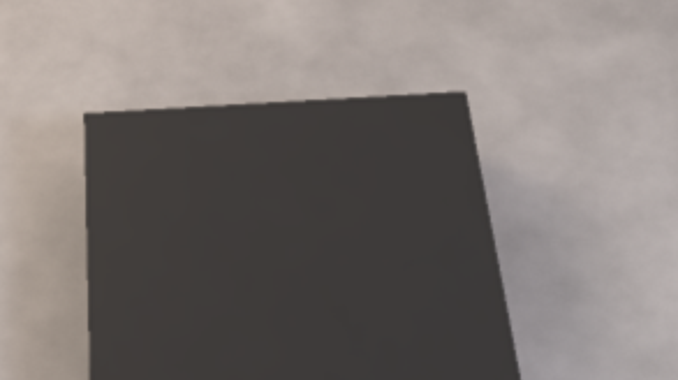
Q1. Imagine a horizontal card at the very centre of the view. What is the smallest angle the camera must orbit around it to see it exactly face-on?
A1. Roughly 37 degrees.

